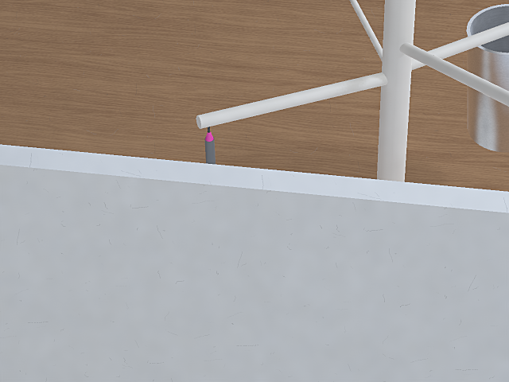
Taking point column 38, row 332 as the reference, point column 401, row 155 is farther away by 18.1 centimeters.
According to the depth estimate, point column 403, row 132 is 121.0 centimeters from the camera.
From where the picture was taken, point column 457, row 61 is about 150.3 centimeters away.
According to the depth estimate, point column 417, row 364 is 100.0 centimeters from the camera.
